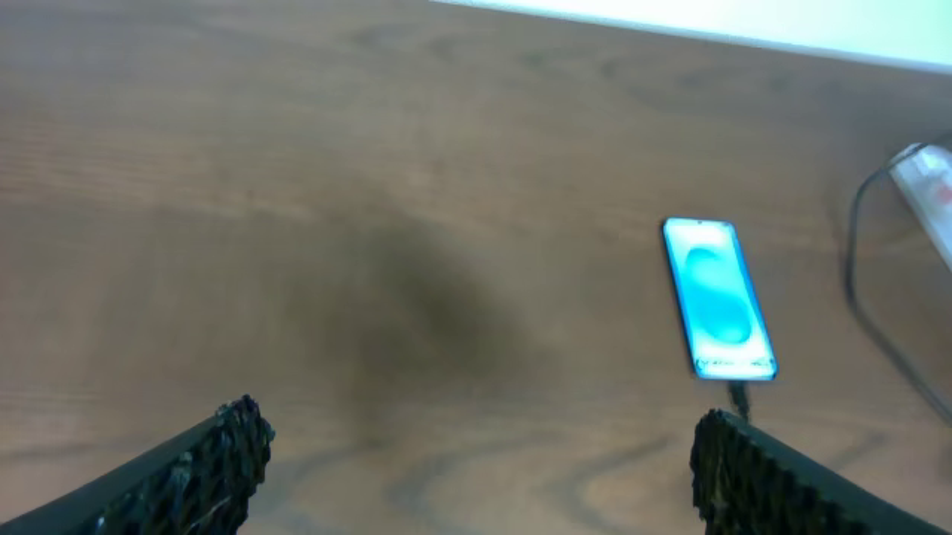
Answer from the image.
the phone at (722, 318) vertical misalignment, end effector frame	down by 155 mm
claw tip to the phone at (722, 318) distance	394 mm
